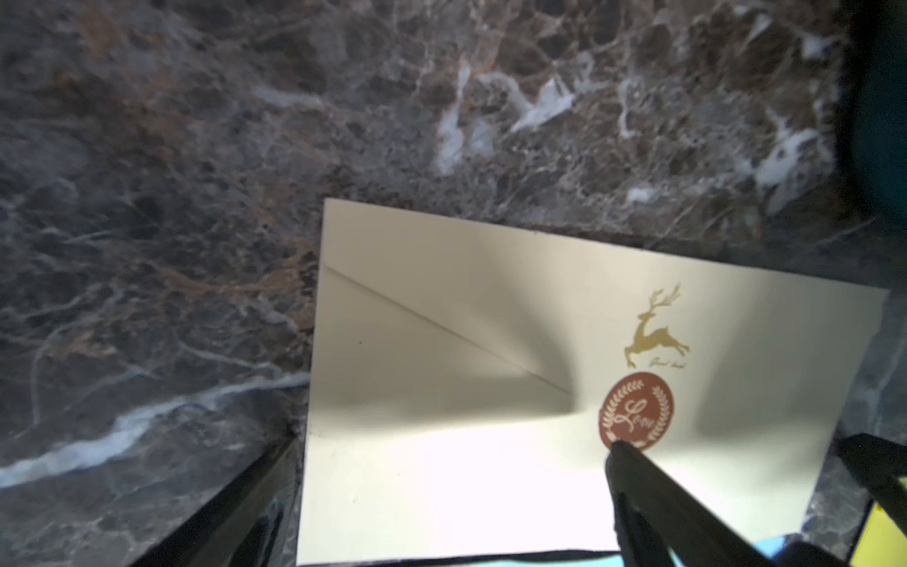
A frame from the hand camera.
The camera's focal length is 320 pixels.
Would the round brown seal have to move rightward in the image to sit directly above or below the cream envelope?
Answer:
no
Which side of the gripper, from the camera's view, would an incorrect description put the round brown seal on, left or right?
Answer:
left
